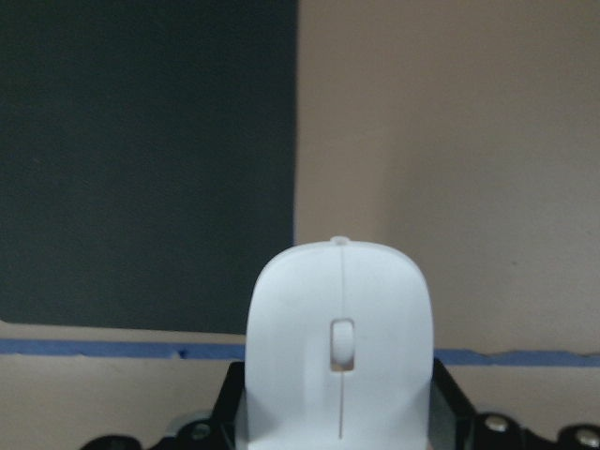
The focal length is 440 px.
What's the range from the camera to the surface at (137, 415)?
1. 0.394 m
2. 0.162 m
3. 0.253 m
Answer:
3. 0.253 m
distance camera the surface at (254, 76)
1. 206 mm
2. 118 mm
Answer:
1. 206 mm
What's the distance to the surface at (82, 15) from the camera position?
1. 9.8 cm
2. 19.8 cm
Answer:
2. 19.8 cm
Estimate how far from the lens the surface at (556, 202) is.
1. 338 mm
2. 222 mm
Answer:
2. 222 mm
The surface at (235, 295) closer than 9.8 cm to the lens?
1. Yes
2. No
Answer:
2. No
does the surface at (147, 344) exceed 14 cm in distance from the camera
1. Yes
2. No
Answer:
1. Yes
